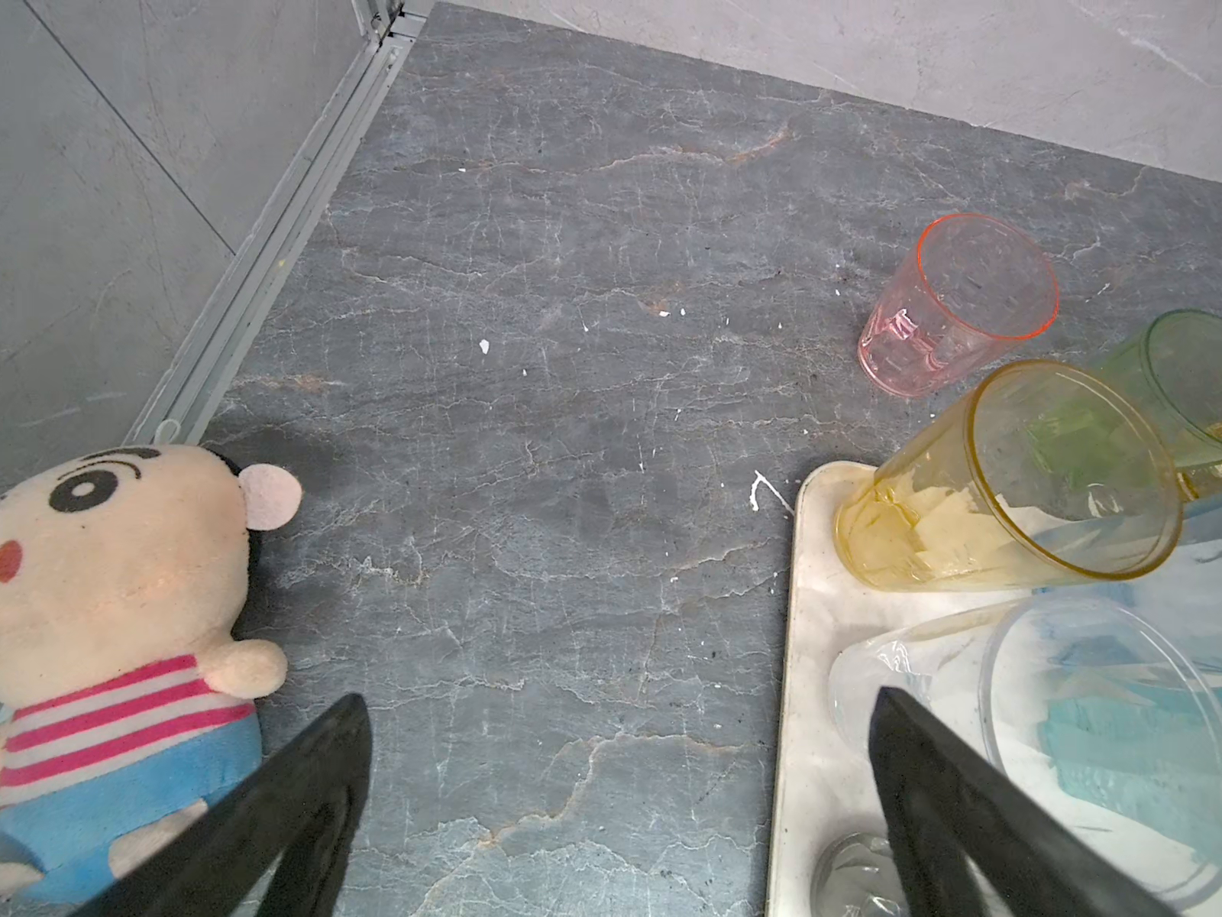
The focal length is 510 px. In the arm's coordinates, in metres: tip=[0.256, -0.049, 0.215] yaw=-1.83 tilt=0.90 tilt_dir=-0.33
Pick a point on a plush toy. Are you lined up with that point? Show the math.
Plush toy: at (77, 597)
Spot straight below the gripper: (591, 705)
Error right in the image ~ -0.205 m
Error up in the image ~ 0.038 m
Image right, in the arm's axes = (cos(yaw), sin(yaw)) = (cos(-1.83), sin(-1.83)) = (-0.256, -0.967)
Image up, in the arm's axes = (-sin(yaw), cos(yaw)) = (0.967, -0.256)
Move = error right * image right + error up * image up = -0.205 * (-0.256, -0.967) + 0.038 * (0.967, -0.256) = (0.089, 0.189) m
New position = tip + move = (0.256, -0.049) + (0.089, 0.189) = (0.345, 0.140) m
Distance to move = sqrt(0.089**2 + 0.189**2) = 0.209 m
Lined up (within 0.02 m)? 0.209 >= 0.02, so no
